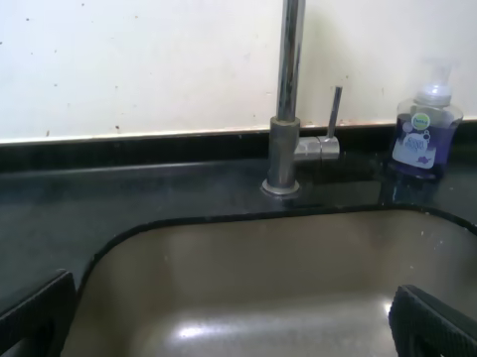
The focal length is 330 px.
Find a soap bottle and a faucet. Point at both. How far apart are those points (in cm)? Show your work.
Soap bottle: at (429, 118), depth ≈ 44.5 cm
Faucet: at (292, 149), depth ≈ 41.2 cm
Offset across the image ≈ 20.1 cm
Depth offset = 44.5 − 41.2 = 3.3 cm
Distance = √(offset across the image² + depth offset²) = √(20.1² + 3.3²) = 20.4 cm
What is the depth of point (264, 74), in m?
0.471
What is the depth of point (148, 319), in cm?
41.4
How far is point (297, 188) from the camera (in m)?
0.446
